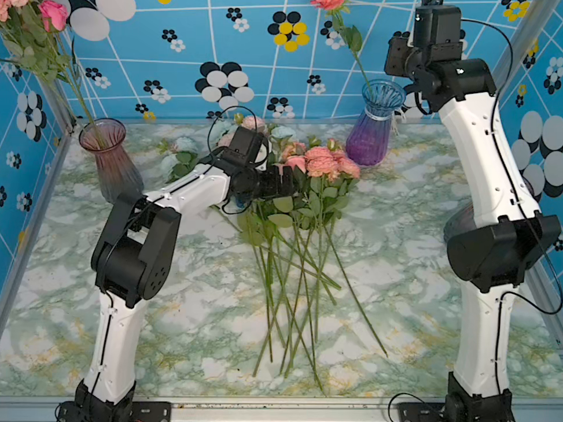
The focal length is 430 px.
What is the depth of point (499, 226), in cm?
52.3
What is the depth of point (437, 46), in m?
0.633
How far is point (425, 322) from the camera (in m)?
0.870
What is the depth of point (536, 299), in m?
0.920
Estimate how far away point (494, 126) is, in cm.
57.1
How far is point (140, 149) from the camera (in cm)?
116.7
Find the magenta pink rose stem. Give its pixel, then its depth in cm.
(53, 14), 79.8 cm
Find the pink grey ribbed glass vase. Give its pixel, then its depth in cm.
(121, 184), 99.2 cm
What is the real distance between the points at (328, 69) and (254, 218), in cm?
44.9
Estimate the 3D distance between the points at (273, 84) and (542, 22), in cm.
64.5
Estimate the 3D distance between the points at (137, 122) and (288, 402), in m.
0.826
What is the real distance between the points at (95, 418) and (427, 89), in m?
0.702
